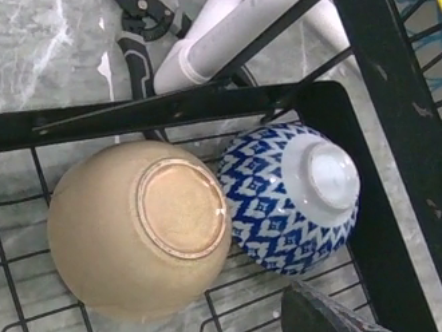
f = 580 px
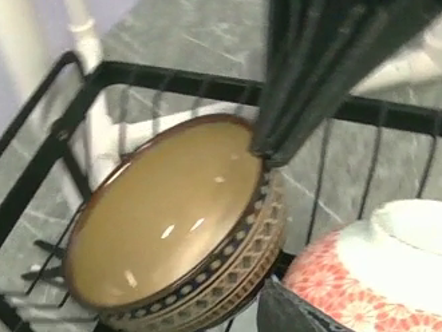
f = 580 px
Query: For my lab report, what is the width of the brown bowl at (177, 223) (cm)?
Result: 10.1cm
